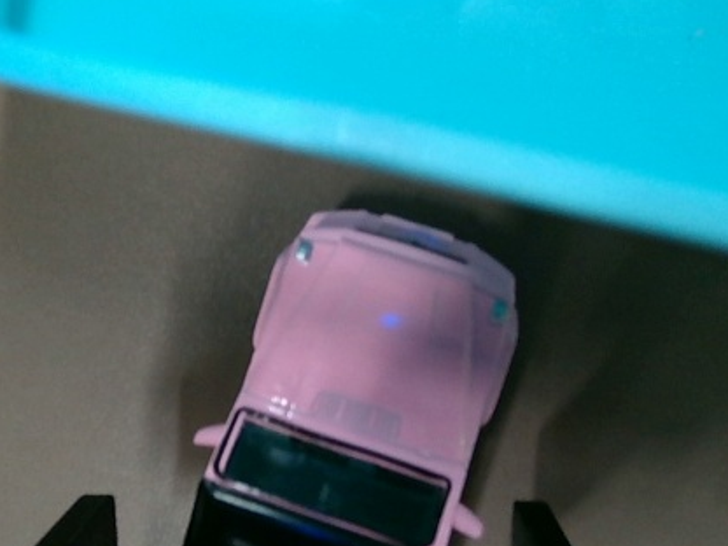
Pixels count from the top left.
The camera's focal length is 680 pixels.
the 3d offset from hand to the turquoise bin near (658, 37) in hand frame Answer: 0.077 metres right, 0.112 metres up, 0.000 metres back
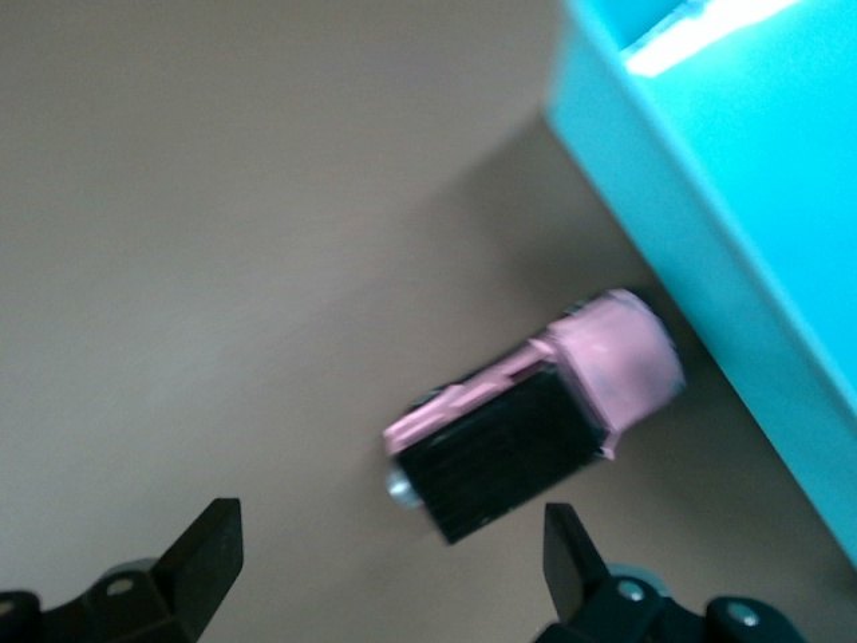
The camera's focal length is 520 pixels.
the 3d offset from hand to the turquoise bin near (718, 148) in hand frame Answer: 0.142 metres right, 0.131 metres up, 0.085 metres forward
